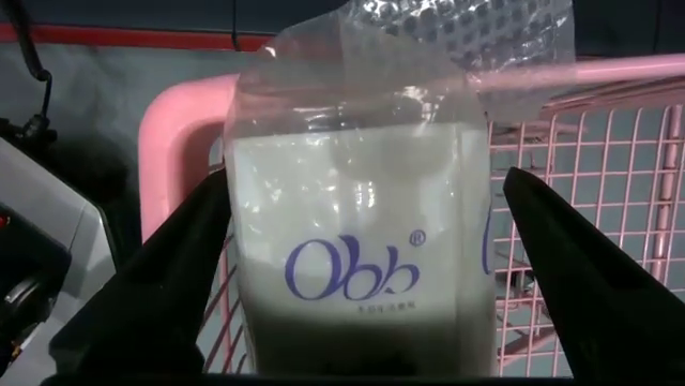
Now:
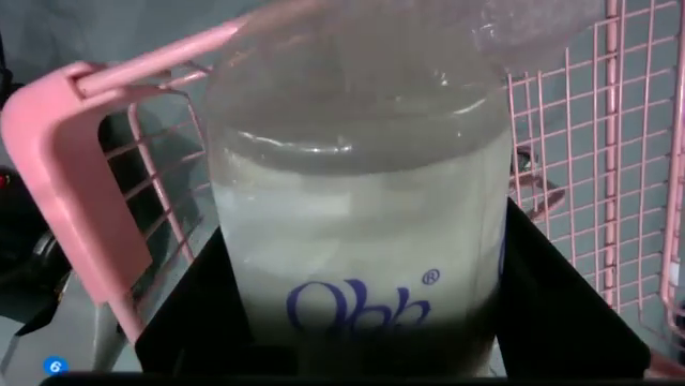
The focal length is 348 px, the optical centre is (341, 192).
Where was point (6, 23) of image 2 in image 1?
[60, 73]
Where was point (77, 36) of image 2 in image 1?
[119, 94]
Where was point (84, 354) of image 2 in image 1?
out of view
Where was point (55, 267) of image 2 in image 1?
[22, 316]
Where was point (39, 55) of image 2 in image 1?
[79, 104]
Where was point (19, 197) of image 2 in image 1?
[14, 241]
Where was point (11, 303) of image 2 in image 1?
out of view
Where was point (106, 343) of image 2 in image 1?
out of view
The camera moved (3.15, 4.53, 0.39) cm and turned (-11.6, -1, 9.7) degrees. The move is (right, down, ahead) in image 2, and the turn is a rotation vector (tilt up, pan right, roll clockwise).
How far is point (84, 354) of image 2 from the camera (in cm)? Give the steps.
Same point in image 1: out of view, so can't triangulate
Depth ≈ 68.2 cm
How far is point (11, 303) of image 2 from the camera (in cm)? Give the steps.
Same point in image 1: out of view, so can't triangulate
Depth ≈ 73.1 cm
